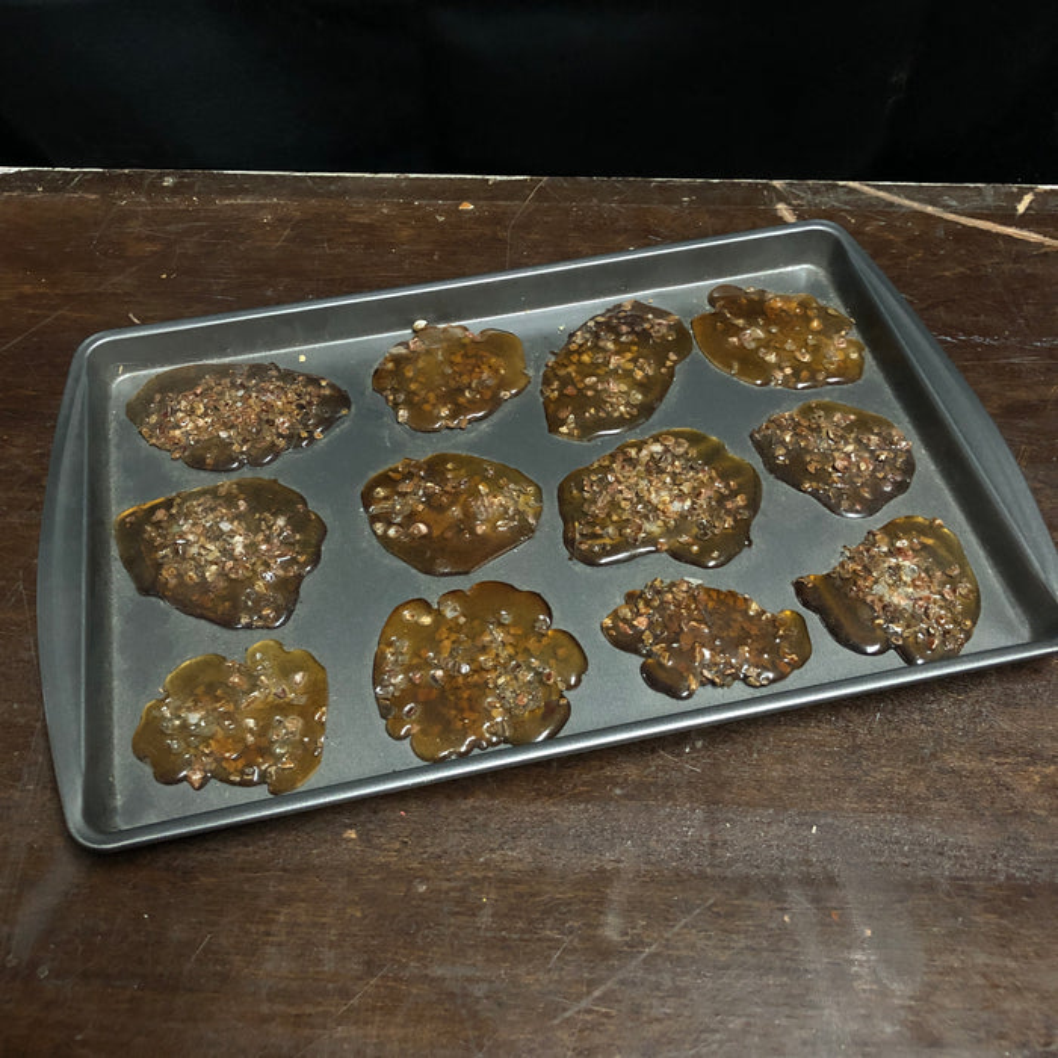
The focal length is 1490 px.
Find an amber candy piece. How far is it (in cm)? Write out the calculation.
Pixel: (235, 413)
Opposite edges: (129, 417), (348, 408)
Apparent size = sqrt((348 - 129)^2 + (417 - 408)^2) = 219 px
Real size: about 9.3 cm
Depth = focal length * real size / apparent size = 1490 * 9.3 / 219 = 63.3 cm
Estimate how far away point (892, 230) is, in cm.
69.2
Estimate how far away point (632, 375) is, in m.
0.646
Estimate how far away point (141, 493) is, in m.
0.618
